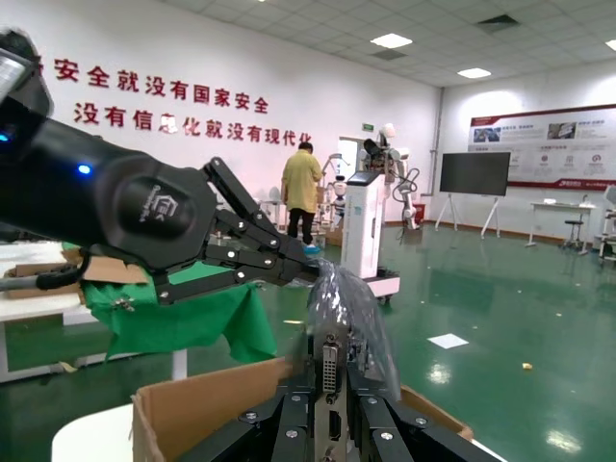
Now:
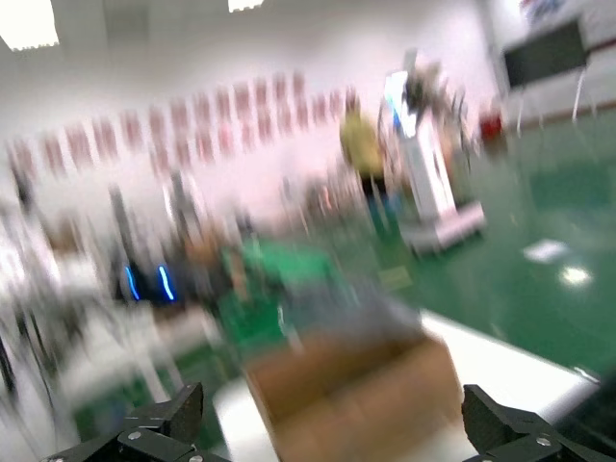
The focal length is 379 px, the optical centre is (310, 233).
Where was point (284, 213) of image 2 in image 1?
hidden
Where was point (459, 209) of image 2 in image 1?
[379, 275]
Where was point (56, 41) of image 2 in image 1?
out of view
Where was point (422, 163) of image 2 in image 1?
[361, 218]
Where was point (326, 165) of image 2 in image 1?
[261, 188]
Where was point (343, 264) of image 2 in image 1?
hidden
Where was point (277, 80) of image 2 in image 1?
[243, 91]
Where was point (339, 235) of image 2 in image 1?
hidden
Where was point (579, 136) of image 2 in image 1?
[485, 249]
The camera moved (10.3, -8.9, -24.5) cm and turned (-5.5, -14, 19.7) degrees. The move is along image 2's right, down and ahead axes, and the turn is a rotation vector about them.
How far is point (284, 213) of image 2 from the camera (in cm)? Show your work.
Match in image 1: hidden, so can't triangulate
Estimated depth ≈ 677.3 cm
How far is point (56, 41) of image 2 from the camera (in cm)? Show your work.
Match in image 1: out of view, so can't triangulate
Estimated depth ≈ 490.6 cm
